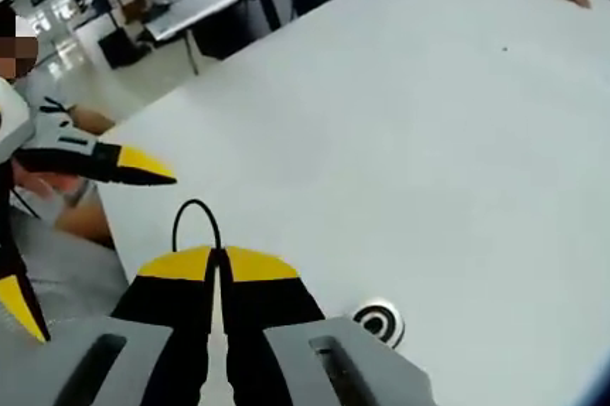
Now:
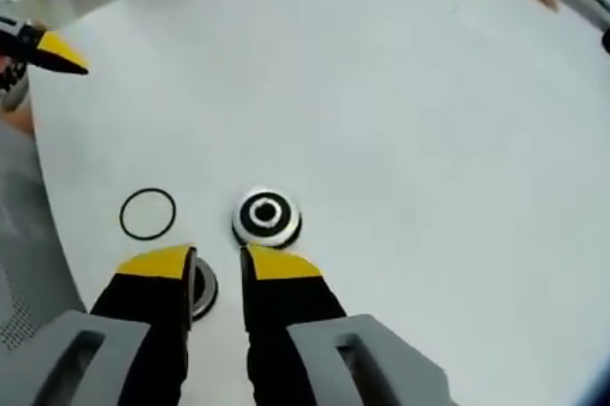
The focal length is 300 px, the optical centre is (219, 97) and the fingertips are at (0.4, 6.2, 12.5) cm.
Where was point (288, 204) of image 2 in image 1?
[392, 314]
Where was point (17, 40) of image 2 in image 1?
[91, 159]
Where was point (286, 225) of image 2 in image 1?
[392, 333]
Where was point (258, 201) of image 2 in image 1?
[366, 315]
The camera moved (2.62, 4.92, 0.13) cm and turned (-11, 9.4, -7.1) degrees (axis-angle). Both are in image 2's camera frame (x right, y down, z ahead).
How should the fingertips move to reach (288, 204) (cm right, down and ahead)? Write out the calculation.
Match in image 1: (392, 314)
Lens distortion: too large to triangulate
Depth ~ 16.9 cm
Right of the camera ~ 4.1 cm
Down from the camera ~ 6.4 cm
From the fingertips = (right, down, depth) - fingertips = (4.1, 6.4, 16.9) - (0.4, 6.2, 12.5) = (3.7, 0.2, 4.4) cm
Would the fingertips close on that exact spot? no
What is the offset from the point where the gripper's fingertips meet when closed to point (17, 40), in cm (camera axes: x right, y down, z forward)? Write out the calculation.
Match in image 1: (91, 159)
Lens distortion: too large to triangulate
Depth ~ 19.4 cm
Right of the camera ~ -15.9 cm
Down from the camera ~ -4.5 cm
From the fingertips = (right, down, depth) - fingertips = (-15.9, -4.5, 19.4) - (0.4, 6.2, 12.5) = (-16.3, -10.7, 6.9) cm
Would the fingertips close on that exact spot? no
